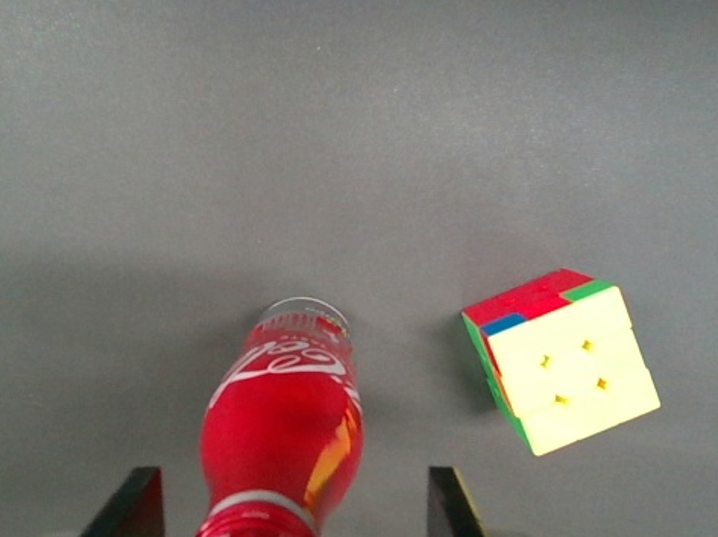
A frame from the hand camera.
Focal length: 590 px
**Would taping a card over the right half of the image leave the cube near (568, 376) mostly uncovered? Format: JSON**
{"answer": "no"}

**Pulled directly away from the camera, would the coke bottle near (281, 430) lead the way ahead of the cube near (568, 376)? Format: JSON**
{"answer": "no"}

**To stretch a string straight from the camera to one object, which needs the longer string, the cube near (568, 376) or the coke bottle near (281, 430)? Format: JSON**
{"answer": "the cube"}

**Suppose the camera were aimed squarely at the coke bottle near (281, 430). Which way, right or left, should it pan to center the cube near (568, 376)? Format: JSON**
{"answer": "right"}

